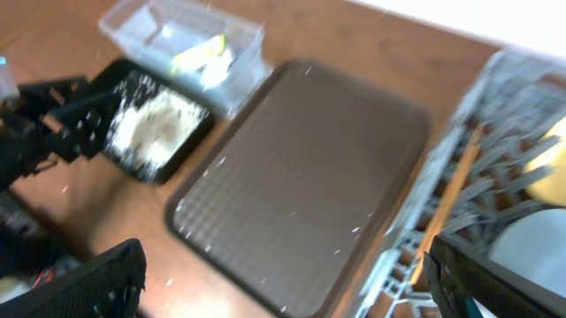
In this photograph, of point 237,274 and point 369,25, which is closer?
point 237,274

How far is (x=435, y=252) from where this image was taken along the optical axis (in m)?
0.09

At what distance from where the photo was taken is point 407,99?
0.51 metres

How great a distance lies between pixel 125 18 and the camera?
0.57m

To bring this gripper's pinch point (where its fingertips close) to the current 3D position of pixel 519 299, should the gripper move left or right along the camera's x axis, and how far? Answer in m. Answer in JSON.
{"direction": "right", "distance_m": 0.050}

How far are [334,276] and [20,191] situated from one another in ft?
1.90

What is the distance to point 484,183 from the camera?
419 mm

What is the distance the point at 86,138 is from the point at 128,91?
0.29 metres

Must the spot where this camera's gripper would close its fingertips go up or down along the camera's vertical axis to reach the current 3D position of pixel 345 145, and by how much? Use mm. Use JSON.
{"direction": "up", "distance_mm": 56}

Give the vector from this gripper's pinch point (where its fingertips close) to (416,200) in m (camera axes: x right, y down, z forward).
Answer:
(0.171, 0.019, 0.262)

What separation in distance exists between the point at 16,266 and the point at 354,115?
539 mm

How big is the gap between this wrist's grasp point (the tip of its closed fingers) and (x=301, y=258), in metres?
0.34

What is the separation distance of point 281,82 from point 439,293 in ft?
1.68

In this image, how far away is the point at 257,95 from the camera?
538 mm

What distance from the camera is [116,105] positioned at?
36.4 centimetres

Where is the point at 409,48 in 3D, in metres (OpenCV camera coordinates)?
(0.254, -0.216, 0.562)

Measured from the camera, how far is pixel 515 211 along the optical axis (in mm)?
396

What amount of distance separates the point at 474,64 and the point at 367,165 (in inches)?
11.65

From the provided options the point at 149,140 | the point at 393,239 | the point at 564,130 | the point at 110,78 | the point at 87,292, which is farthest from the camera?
the point at 110,78

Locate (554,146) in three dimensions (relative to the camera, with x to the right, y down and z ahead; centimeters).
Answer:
(38.9, -1.6, 40.3)

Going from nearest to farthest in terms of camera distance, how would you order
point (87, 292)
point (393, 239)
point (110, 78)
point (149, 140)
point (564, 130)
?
point (87, 292) < point (393, 239) < point (564, 130) < point (149, 140) < point (110, 78)

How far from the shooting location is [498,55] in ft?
1.35

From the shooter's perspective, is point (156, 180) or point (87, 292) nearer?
point (87, 292)

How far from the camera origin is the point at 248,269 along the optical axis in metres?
0.42

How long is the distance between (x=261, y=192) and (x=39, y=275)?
343 mm

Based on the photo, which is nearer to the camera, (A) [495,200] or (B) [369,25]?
(A) [495,200]

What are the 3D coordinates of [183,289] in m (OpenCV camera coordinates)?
(-0.142, 0.193, 0.417)
